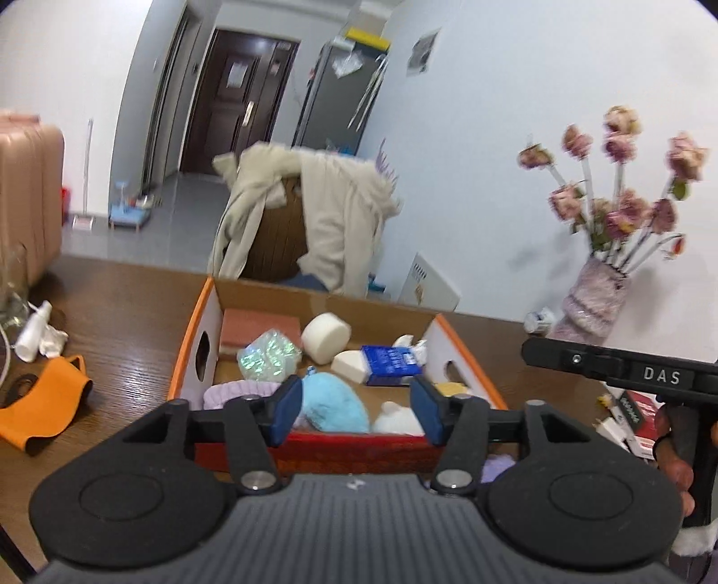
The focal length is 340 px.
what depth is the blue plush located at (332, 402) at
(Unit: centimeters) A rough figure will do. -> 30 cm.
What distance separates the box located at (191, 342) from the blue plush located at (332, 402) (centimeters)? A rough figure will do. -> 15 cm.
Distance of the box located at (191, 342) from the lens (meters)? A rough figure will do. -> 0.29 m.
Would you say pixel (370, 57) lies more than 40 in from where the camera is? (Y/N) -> Y.
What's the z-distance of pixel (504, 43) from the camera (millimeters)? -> 1020 mm.
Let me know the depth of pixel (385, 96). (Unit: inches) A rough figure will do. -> 91 in.
